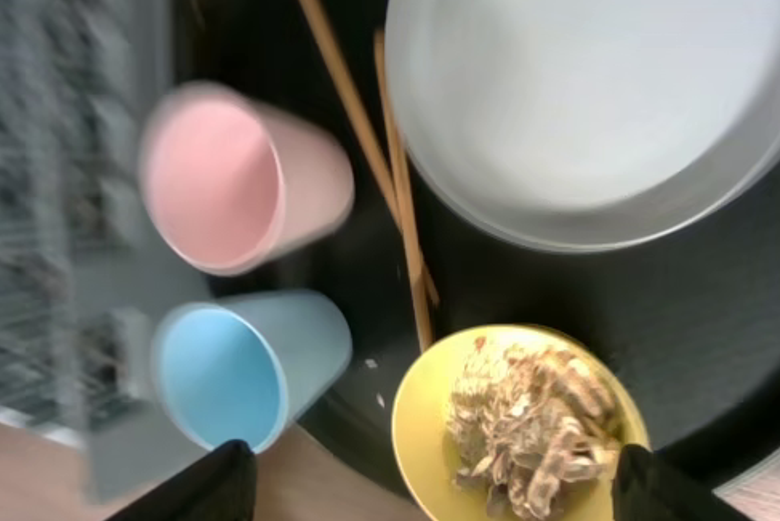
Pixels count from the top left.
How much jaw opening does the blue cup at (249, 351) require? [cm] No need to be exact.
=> 10
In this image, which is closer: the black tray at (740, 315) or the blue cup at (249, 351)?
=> black tray
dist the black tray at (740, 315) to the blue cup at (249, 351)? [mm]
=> 249
